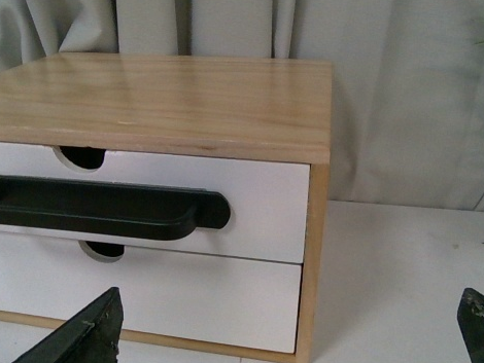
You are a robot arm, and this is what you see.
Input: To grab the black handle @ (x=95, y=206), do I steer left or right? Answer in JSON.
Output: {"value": "left"}
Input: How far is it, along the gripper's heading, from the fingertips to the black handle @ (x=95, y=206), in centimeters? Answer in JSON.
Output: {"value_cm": 17.3}
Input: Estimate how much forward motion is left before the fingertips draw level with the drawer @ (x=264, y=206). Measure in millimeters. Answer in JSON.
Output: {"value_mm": 165}
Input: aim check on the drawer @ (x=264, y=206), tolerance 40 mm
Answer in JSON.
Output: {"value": false}
